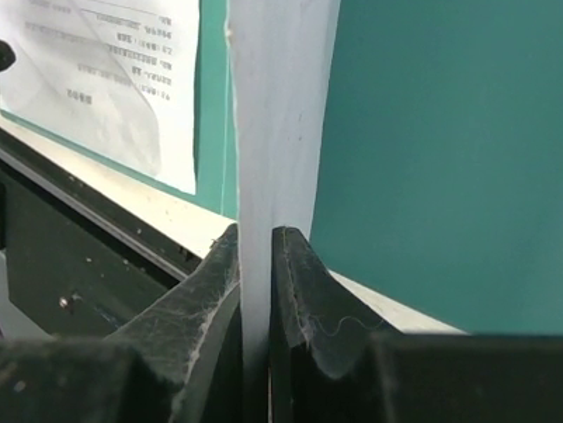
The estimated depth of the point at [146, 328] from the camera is 8.4 centimetres.
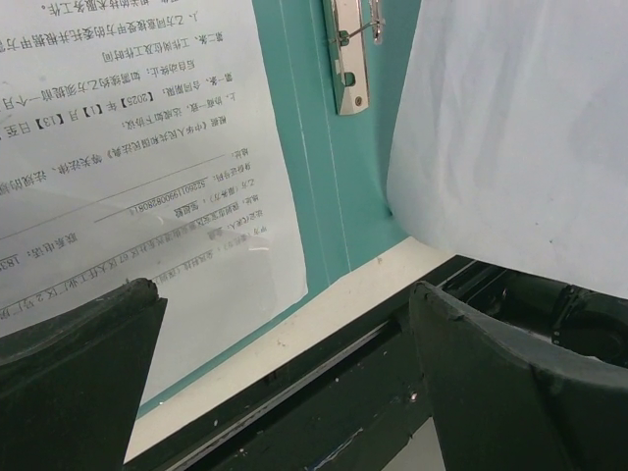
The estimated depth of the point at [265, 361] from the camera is 25.7 centimetres.
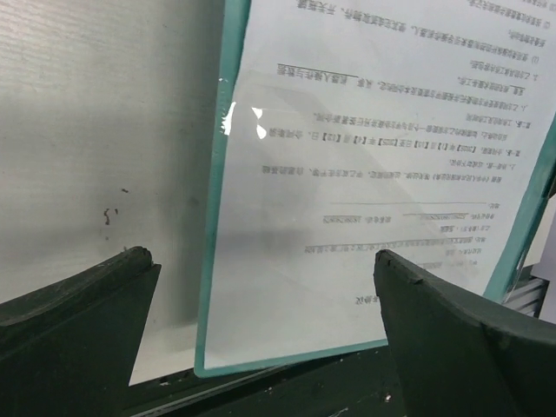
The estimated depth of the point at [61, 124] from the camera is 17.0 centimetres.
